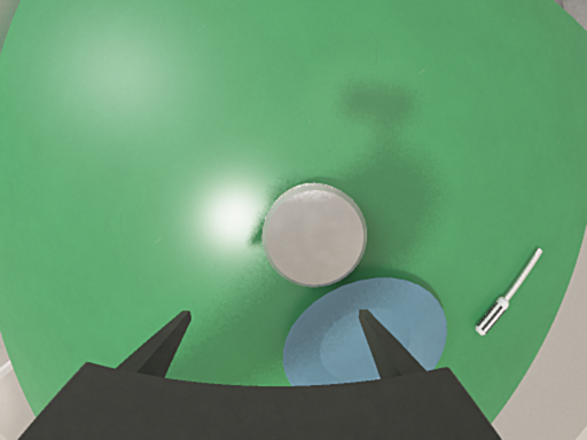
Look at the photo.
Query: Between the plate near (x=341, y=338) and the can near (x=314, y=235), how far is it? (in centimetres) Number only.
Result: 13
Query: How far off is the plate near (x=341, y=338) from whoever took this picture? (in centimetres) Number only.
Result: 27
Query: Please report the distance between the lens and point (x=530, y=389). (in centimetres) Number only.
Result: 116
